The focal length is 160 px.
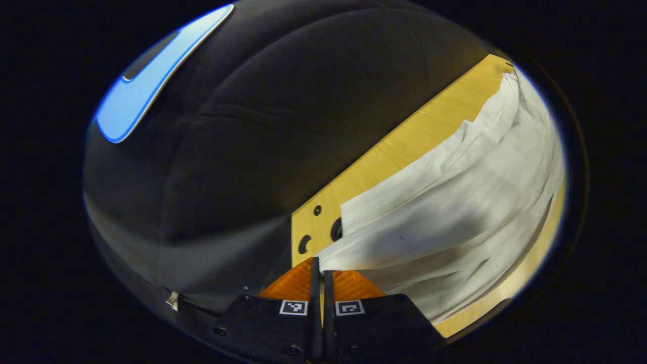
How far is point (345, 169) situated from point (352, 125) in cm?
11.9

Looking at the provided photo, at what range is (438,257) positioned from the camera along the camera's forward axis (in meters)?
0.119

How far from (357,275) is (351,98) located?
0.240 metres

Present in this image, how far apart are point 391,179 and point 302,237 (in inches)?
8.52

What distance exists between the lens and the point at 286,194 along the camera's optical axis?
0.328 metres

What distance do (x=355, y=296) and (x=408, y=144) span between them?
11.15 inches

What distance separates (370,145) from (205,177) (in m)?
0.311

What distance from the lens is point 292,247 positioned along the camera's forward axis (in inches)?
12.68

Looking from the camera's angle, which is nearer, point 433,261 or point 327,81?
point 433,261

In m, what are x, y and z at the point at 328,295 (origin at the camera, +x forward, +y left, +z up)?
(0.075, -0.003, -0.074)

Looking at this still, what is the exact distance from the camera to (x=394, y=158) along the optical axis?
0.268m

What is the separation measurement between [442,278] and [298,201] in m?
0.324

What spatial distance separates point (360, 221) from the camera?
242 mm

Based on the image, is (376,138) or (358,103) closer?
(358,103)

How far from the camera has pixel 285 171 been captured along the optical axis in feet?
0.904

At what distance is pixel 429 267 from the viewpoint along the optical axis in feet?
0.396

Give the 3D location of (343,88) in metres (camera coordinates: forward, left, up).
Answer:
(0.185, -0.028, 0.150)

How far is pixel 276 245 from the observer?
40.2 cm

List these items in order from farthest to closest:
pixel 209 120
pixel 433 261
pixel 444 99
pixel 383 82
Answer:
pixel 444 99 > pixel 383 82 > pixel 209 120 > pixel 433 261

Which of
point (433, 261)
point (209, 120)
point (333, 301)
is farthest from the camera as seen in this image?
point (209, 120)

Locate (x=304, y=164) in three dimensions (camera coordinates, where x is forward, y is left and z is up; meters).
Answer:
(0.279, 0.033, 0.041)

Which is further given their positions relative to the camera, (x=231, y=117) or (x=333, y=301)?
(x=231, y=117)

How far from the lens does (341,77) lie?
169 mm
